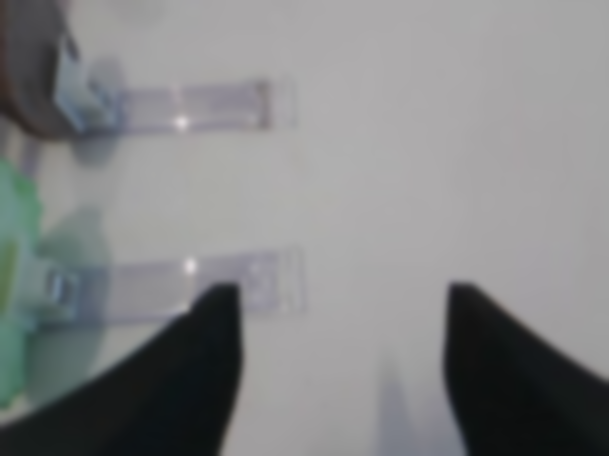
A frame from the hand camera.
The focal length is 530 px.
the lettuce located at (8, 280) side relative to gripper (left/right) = Left.
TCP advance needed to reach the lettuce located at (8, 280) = 0.132 meters.
